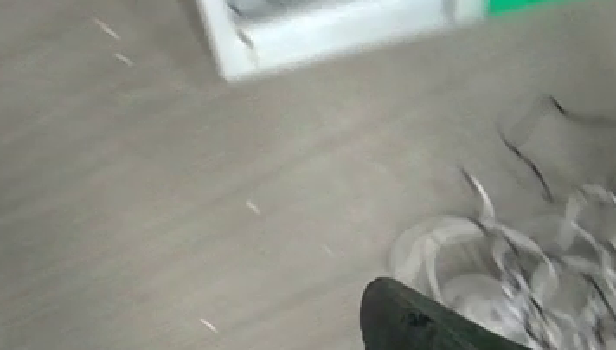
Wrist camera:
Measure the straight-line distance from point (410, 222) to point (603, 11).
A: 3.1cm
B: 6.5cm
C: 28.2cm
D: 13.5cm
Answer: D
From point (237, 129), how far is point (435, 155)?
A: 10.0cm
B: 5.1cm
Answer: A
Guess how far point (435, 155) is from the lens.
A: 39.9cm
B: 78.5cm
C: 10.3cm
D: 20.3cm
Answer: A
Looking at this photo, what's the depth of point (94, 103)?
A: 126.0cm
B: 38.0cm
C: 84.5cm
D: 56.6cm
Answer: B
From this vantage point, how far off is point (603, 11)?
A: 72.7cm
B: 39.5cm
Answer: B
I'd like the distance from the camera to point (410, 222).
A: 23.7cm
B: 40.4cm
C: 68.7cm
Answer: B
